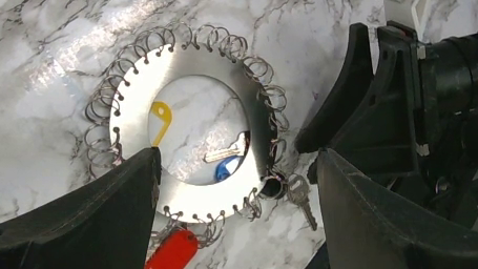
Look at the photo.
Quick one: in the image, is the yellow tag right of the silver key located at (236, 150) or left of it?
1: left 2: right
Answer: 1
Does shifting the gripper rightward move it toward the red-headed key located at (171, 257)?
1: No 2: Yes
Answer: 1
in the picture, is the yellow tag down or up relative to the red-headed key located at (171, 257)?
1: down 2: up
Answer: 2
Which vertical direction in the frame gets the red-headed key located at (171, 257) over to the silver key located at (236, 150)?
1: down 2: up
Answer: 2
